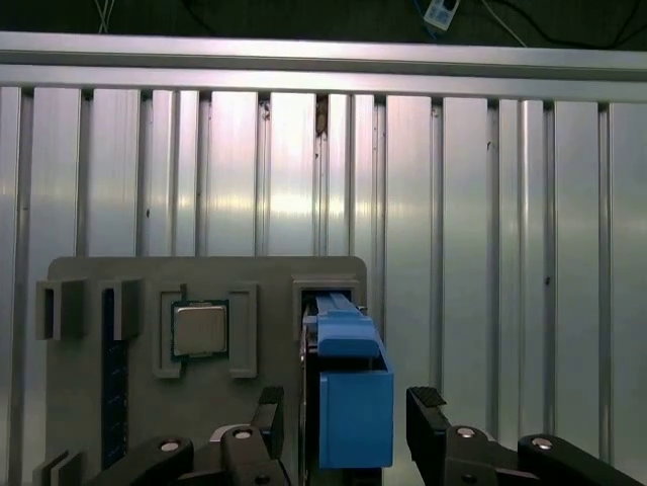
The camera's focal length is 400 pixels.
(1) Would a ruler show the square silver processor chip as wider than 2 cm?
A. No B. Yes
Solution: B. Yes
